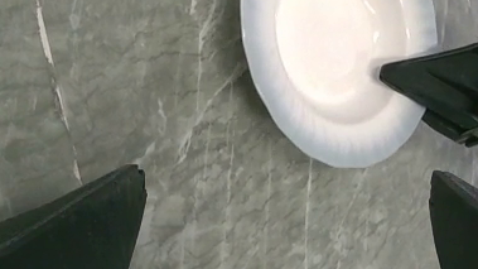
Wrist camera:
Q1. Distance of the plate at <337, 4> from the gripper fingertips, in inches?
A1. 9.4 inches.

